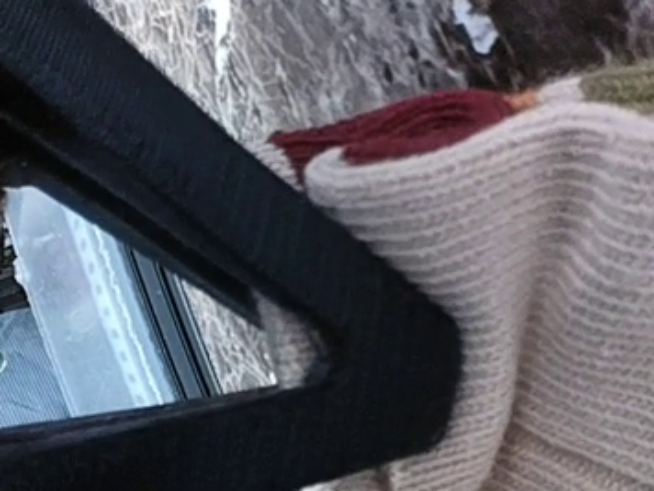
Please verify whether the lens is less than 50 centimetres from pixel (87, 236).

yes

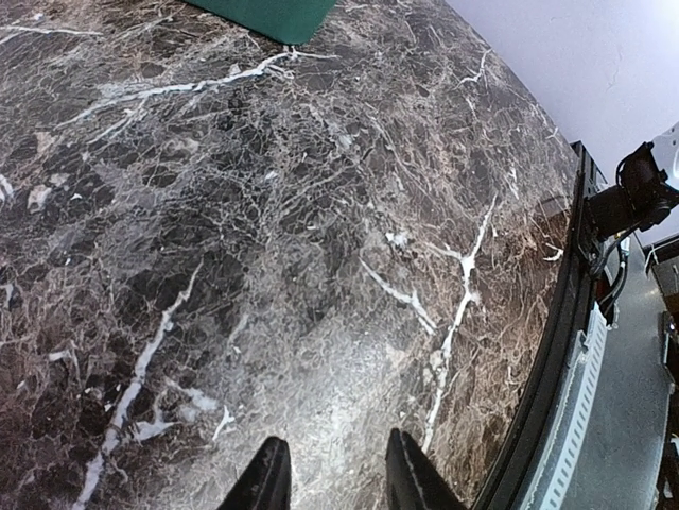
Please verify whether the lens is less than 15 centimetres from pixel (445, 462).

no

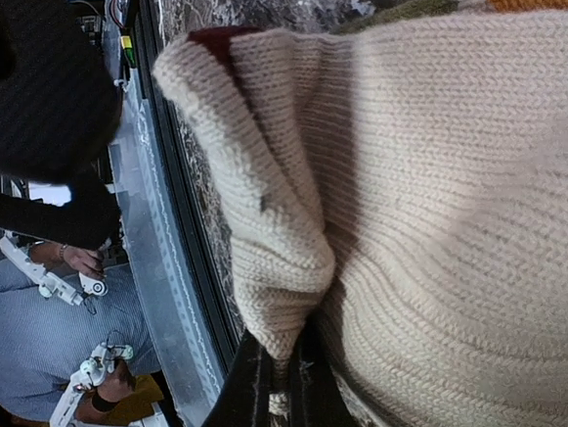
Please verify whether the lens is less than 50 centimetres from pixel (171, 352).

yes

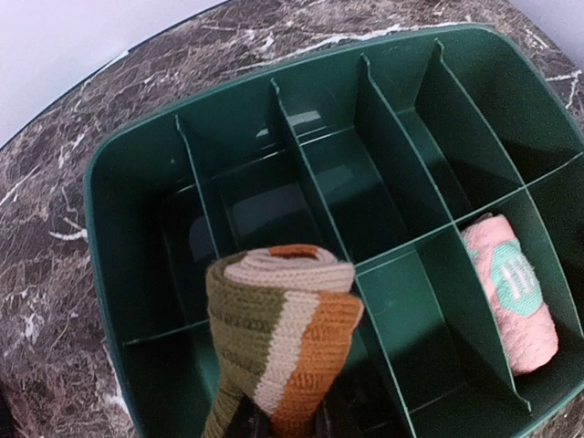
Please verify whether the lens is less than 10 centimetres from pixel (368, 156).

no

